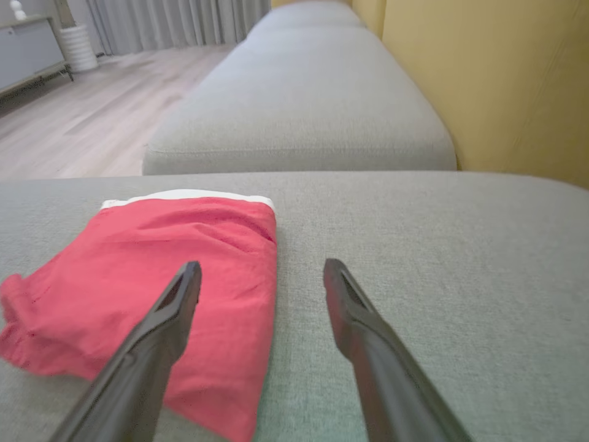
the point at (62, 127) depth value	1604 millimetres
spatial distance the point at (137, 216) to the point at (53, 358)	106 millimetres
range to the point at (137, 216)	213 millimetres
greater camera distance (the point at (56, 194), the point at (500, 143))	The point at (500, 143)
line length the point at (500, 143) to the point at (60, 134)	1924 millimetres
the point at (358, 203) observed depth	310 millimetres
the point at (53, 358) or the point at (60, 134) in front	The point at (53, 358)
